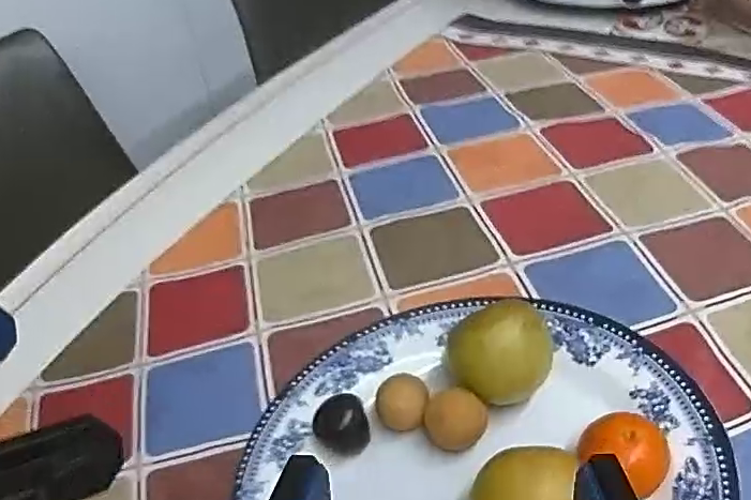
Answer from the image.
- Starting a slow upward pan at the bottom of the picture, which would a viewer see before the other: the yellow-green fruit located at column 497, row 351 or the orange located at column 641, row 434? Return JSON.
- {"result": "the orange"}
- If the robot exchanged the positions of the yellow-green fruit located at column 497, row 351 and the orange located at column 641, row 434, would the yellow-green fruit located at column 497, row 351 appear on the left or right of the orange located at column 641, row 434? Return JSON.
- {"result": "right"}
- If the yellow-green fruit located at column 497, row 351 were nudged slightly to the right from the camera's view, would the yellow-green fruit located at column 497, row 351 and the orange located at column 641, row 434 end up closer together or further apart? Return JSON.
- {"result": "closer together"}
